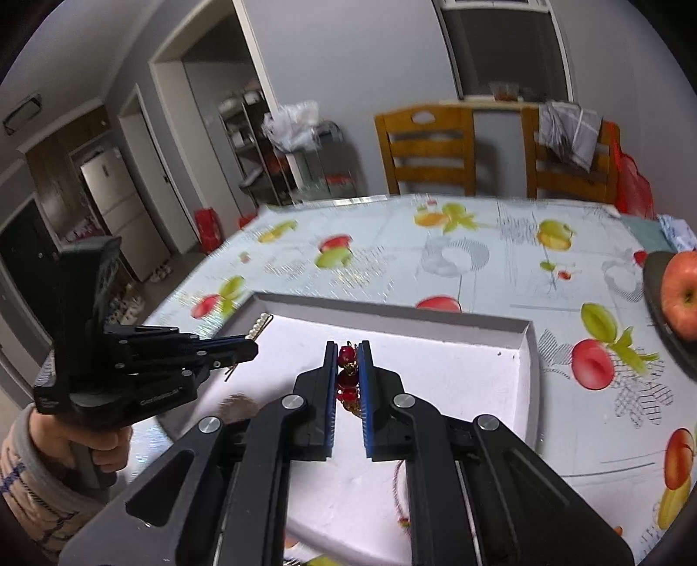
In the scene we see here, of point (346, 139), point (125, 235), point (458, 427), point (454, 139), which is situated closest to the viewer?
point (458, 427)

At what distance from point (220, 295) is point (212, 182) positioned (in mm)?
2210

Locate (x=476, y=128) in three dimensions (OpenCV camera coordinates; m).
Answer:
(0.545, -0.656, 0.883)

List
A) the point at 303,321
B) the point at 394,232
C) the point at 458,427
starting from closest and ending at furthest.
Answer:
the point at 458,427, the point at 303,321, the point at 394,232

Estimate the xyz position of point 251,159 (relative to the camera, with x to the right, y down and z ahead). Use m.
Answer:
(-0.952, -1.270, 2.373)

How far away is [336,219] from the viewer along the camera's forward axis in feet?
1.62

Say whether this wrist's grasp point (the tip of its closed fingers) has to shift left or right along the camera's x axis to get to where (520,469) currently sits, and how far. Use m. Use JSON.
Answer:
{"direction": "right", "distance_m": 0.047}

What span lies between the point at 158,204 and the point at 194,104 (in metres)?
1.45

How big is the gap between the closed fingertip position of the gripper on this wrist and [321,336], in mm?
145

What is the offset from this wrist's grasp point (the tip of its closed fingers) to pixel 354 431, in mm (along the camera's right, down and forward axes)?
(6, 75, 54)

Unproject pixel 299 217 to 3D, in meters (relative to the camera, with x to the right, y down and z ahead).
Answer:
(-0.098, -0.144, 0.552)

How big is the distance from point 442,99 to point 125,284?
12.166 ft

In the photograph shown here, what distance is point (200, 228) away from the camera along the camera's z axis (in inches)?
81.55

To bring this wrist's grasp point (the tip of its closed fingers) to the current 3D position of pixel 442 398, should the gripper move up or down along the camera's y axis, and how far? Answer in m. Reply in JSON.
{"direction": "down", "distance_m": 0.050}

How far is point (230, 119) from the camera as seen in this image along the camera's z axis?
2012mm

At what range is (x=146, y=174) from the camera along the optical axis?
2.37m

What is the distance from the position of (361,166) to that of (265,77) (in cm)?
76.0

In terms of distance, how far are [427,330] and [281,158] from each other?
251.5 cm

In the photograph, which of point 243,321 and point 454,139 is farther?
point 454,139

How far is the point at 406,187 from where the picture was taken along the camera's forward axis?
114.5 centimetres

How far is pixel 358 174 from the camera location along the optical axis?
1.30 meters

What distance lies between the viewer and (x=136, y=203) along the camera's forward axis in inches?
97.56

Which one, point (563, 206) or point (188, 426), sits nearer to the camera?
point (188, 426)

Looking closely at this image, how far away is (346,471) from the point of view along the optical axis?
159 mm

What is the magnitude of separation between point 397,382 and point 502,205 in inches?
16.55

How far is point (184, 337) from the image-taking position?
184mm
